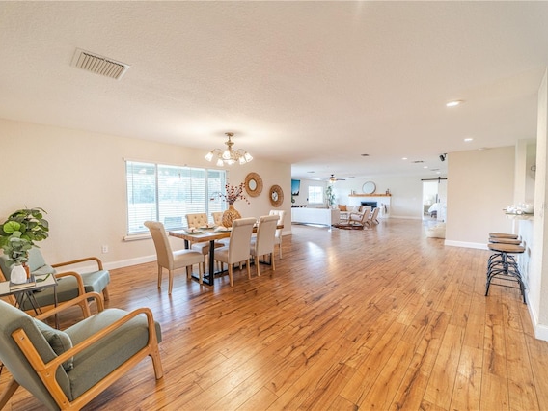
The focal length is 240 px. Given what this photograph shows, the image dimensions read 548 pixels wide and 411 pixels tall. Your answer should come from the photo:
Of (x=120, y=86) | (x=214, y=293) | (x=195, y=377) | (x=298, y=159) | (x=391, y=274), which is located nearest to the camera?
(x=195, y=377)

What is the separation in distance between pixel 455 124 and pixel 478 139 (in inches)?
55.1

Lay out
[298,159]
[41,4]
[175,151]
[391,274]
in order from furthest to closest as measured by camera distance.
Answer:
[298,159] → [175,151] → [391,274] → [41,4]

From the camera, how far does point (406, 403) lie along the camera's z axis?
1.50m

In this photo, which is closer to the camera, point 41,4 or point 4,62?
point 41,4

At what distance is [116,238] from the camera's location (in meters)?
4.21

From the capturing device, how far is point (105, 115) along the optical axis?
10.2 feet

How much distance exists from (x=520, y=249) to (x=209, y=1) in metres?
4.09

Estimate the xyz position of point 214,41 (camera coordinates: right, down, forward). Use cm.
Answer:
(-42, -115, 165)

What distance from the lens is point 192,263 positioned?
338 centimetres

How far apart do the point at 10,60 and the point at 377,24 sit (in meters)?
2.75

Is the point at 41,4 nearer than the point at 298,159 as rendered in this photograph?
Yes

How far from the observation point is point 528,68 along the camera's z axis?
2.10 meters

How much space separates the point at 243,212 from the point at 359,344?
4.82 metres

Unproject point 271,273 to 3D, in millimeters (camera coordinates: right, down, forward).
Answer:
(-49, 1146, 3980)

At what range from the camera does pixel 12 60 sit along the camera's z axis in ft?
5.93

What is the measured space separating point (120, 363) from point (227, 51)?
2.23 meters

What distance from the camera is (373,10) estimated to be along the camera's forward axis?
1396 mm

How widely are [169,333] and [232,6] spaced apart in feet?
8.61

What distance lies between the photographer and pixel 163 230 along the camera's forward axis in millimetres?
2977

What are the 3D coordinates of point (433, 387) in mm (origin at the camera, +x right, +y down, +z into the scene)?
(1080, 1235, 1634)

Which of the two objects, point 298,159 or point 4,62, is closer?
point 4,62

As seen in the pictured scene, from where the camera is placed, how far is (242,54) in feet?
5.92
